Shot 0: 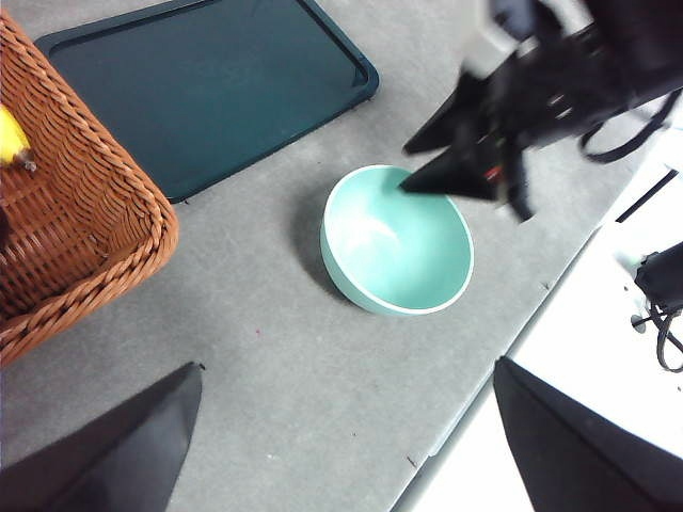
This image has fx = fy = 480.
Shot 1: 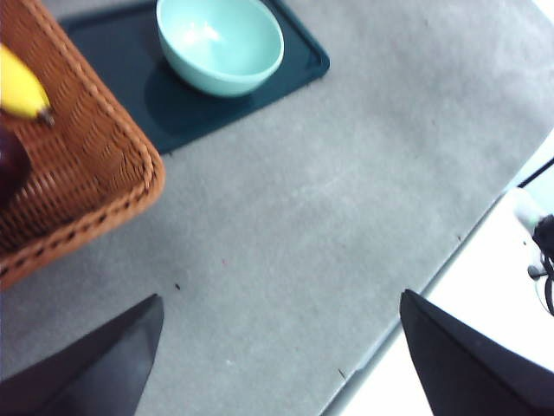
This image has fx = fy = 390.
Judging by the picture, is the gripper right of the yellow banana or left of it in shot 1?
right

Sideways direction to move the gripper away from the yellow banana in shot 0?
right

